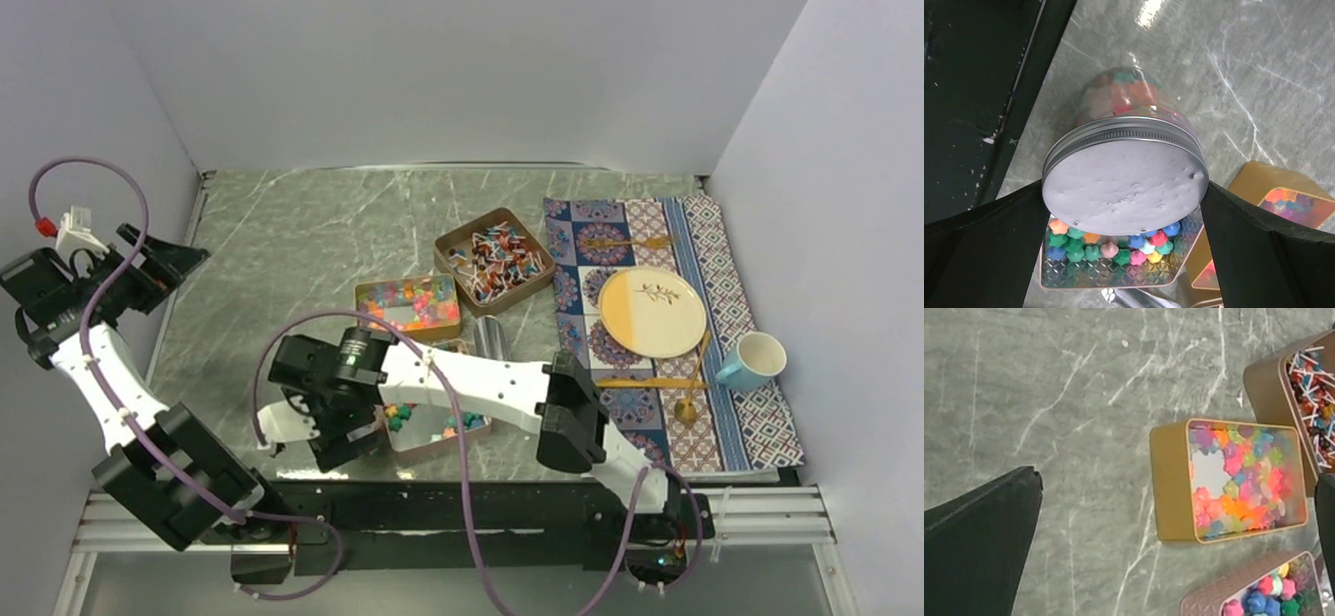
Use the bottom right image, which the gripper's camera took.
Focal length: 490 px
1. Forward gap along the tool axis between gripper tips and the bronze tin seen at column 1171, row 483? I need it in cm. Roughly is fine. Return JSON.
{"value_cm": 16}
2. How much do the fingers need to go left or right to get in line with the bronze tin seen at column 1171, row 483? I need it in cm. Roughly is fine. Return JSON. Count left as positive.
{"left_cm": 2}
